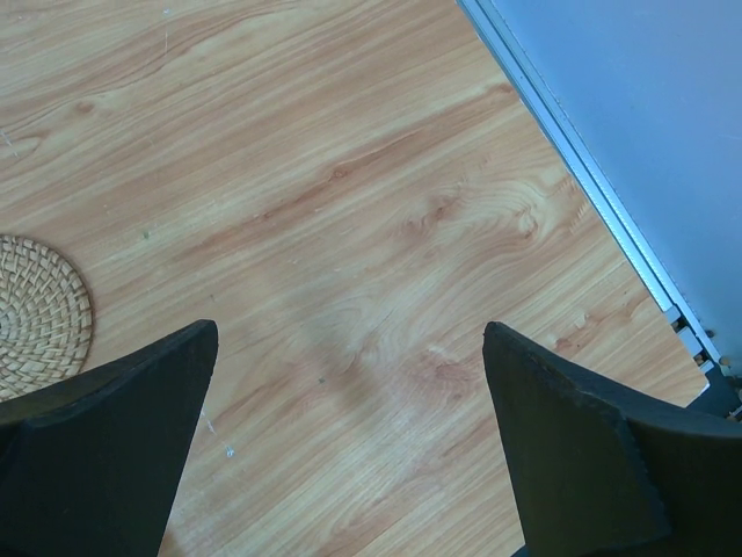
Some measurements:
Operator: Forward distance along the gripper's axis, fingertips to the woven tan coaster seen at (44, 301)? Report lengths in cm. Reply in plain English.
Robot: The forward distance from the fingertips along the approach axis to the woven tan coaster seen at (44, 301) is 6.9 centimeters.
Operator: Sideways distance, fingertips to the woven tan coaster seen at (44, 301)? Report lengths in cm. Reply in plain English.
Robot: The lateral move that lines the hand up with the woven tan coaster seen at (44, 301) is 17.4 centimeters to the left.
